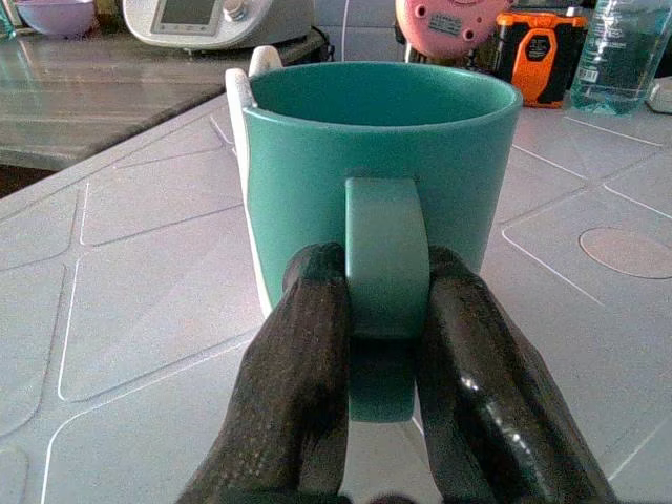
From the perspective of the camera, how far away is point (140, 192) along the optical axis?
275 millimetres

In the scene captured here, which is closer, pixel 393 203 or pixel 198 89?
pixel 393 203

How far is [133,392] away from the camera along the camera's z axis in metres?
0.145

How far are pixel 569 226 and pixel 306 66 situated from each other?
17.5cm

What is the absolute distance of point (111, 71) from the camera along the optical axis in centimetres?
58.6

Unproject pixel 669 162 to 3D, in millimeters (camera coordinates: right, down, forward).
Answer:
(252, -64, 319)

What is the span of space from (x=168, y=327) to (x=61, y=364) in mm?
38

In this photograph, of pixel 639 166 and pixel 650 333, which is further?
pixel 639 166

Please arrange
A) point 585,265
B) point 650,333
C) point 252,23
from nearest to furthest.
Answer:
point 650,333
point 585,265
point 252,23

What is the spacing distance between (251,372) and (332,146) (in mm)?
49

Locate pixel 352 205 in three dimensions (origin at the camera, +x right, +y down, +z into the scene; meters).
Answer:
(0.003, -0.008, 0.084)

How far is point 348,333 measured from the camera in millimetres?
67

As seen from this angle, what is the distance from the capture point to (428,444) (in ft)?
0.243

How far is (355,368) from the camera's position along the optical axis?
7.9 cm

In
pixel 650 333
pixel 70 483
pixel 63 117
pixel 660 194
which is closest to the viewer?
pixel 70 483

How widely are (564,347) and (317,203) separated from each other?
0.123 metres

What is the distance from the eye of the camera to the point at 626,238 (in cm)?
22.9

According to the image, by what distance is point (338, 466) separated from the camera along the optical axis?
6.9cm

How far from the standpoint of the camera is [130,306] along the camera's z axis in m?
0.182

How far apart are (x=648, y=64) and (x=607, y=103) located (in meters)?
0.043

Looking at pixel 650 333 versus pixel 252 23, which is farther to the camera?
pixel 252 23

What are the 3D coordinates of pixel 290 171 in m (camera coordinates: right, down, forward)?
(-0.010, -0.017, 0.098)

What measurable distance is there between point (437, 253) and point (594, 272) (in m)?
0.161
